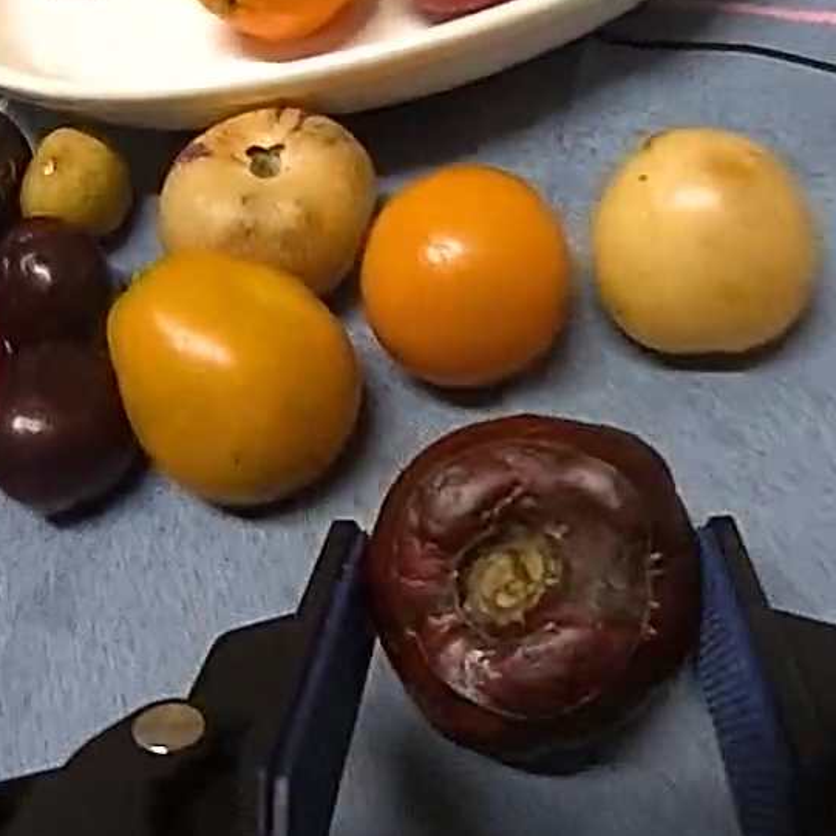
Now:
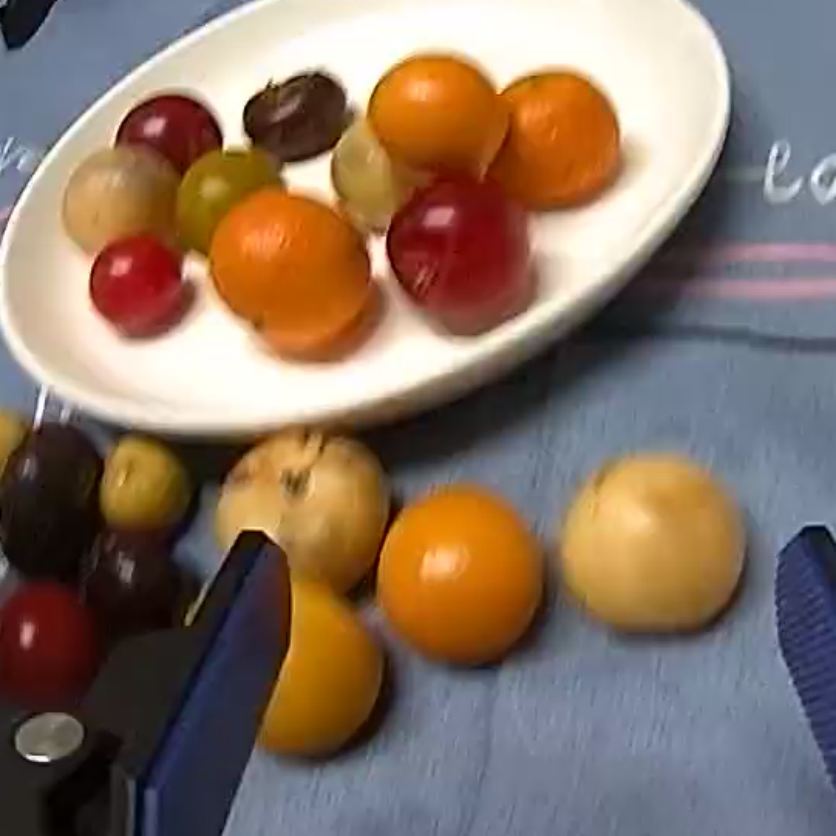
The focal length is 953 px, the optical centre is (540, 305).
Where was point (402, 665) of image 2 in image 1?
[384, 393]
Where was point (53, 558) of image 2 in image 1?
out of view
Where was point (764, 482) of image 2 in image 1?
[835, 202]
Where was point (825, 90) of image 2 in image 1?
out of view
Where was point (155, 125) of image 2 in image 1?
out of view
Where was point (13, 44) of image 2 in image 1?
out of view
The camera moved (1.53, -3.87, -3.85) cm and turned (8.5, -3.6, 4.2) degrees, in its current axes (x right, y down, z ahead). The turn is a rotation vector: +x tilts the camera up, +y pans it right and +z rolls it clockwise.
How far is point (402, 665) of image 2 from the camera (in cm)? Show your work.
Match in image 1: (384, 393)
Lens distortion: too large to triangulate
Estimated depth ~ 19.9 cm
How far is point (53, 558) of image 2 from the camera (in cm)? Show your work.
Match in image 1: out of view, so can't triangulate
Estimated depth ~ 21.4 cm
